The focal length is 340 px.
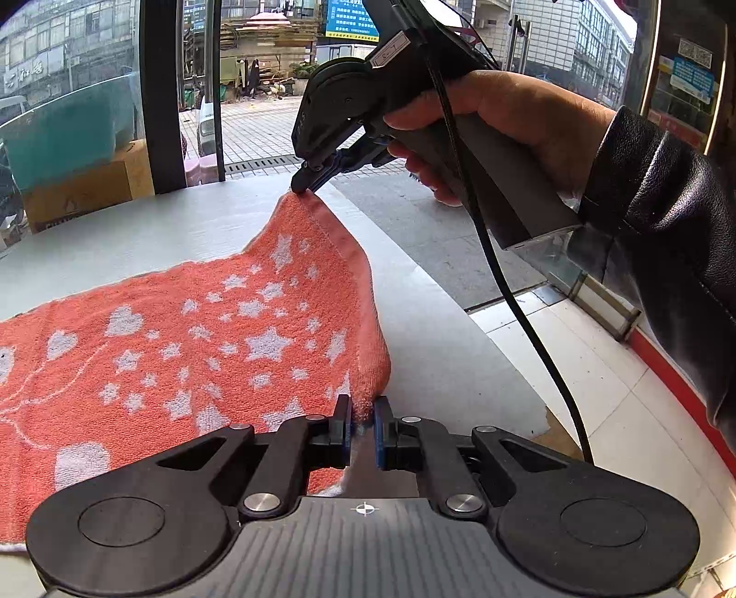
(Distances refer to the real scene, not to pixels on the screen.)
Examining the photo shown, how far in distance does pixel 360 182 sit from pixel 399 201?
471 mm

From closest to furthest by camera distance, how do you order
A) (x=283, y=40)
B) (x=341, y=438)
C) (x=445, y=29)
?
(x=341, y=438) → (x=445, y=29) → (x=283, y=40)

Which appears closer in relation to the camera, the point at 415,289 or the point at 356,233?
the point at 415,289

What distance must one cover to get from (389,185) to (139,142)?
2.367 meters

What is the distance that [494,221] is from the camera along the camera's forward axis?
156 mm

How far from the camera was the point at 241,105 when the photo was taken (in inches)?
204.04

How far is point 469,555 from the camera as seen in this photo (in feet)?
0.149

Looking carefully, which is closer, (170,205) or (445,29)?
(445,29)

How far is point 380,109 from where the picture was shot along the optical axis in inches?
7.11

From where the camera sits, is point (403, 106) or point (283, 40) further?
point (283, 40)

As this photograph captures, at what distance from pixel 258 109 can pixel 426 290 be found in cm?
626.6

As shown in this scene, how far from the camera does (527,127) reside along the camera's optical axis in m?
0.134

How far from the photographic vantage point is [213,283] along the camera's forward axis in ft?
0.950

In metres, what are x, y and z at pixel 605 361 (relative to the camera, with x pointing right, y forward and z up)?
(1.076, 1.267, -0.180)

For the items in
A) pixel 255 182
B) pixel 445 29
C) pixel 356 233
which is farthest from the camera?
pixel 255 182

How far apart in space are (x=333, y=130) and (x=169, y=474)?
20.9cm

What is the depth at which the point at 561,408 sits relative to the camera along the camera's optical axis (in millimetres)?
1065

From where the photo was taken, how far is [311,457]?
96 mm

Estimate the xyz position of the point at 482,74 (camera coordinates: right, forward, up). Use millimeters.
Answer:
(58, 132, 122)

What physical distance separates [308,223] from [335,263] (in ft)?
0.166

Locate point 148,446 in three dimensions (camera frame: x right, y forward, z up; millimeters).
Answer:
(-133, 172, -77)

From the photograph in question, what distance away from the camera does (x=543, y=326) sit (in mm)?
1409

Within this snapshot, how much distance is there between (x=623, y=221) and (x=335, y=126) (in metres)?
0.175
